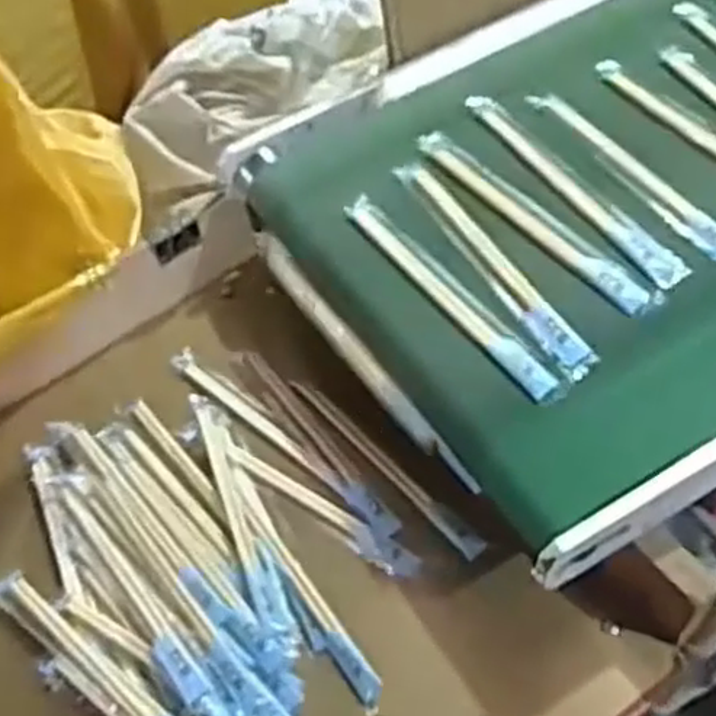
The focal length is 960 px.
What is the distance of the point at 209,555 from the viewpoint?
0.663 metres

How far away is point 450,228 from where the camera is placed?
27.43 inches

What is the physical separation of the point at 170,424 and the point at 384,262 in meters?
0.233

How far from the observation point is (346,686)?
618 mm

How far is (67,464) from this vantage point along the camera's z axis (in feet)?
2.367

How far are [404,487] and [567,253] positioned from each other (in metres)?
0.200

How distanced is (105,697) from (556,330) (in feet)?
1.246

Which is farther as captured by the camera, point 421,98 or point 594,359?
point 421,98

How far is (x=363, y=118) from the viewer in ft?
2.574

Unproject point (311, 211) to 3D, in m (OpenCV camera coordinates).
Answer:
(-0.033, -0.104, 0.714)

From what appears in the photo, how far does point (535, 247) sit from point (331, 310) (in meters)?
0.148

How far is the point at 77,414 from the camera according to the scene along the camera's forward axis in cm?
78.6

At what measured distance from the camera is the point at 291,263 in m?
0.722

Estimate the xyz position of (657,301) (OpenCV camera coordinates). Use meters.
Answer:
(0.199, -0.036, 0.643)

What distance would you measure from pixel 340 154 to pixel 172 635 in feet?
1.232

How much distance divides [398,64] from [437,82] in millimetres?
37

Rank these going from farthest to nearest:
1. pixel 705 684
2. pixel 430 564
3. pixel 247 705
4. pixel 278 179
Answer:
pixel 705 684
pixel 278 179
pixel 430 564
pixel 247 705

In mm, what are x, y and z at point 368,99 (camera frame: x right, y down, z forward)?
(9, -206, 811)

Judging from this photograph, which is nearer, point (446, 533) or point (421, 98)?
point (446, 533)

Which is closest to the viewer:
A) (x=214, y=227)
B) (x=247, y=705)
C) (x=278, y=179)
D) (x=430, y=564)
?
(x=247, y=705)

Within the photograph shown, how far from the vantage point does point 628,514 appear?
565mm

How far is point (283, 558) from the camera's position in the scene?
66.5 centimetres

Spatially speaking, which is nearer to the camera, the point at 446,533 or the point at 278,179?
the point at 446,533
